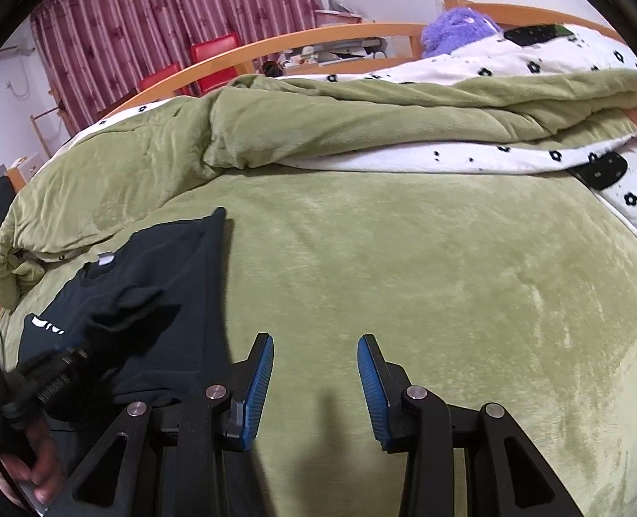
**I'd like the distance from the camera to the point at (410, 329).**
200 millimetres.

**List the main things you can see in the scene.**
A bed with a green cover and a rumpled patterned blanket, a dark shirt, a fluffy purple item, curtains, red chairs, gripper jaws and part of a hand.

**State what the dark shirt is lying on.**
on the green bed cover

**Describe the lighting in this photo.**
bright and fairly even

